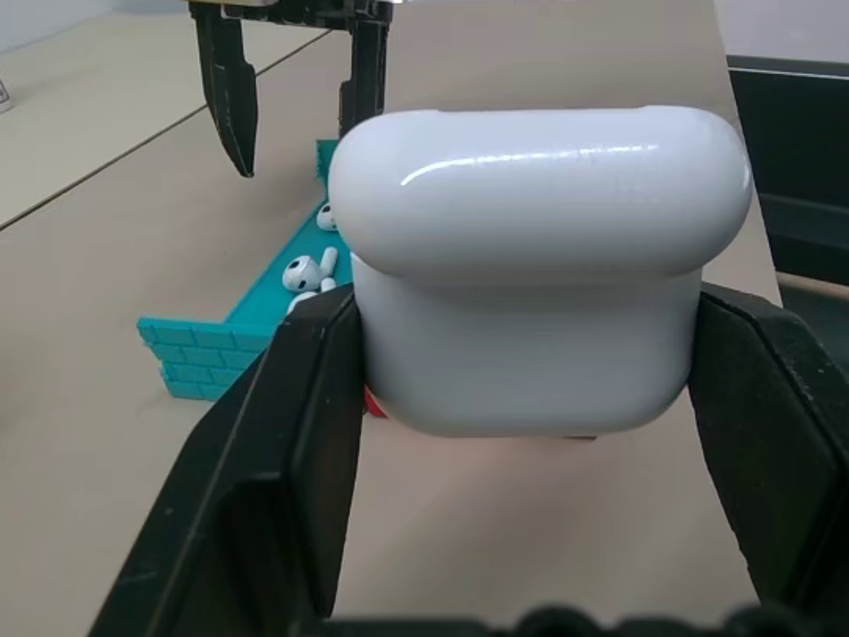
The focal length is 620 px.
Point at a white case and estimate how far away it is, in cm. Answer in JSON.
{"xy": [545, 269], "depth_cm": 7.2}
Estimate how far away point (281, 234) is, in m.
0.285
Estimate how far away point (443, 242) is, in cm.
6.9
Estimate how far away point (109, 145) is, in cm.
40.4
